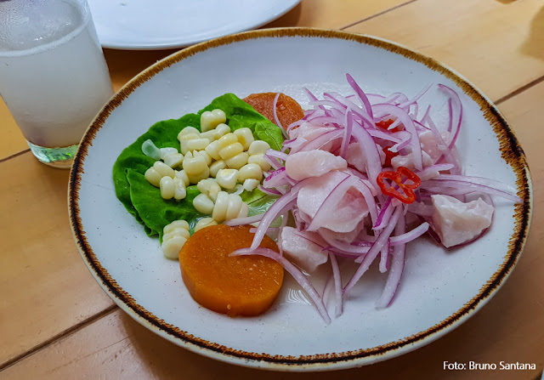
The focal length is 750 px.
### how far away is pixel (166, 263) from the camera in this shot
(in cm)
43 cm

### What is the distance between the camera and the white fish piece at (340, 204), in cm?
42 cm

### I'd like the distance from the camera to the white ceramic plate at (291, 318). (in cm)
40 cm

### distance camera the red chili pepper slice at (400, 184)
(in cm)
43 cm

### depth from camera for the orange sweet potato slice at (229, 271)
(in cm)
42 cm

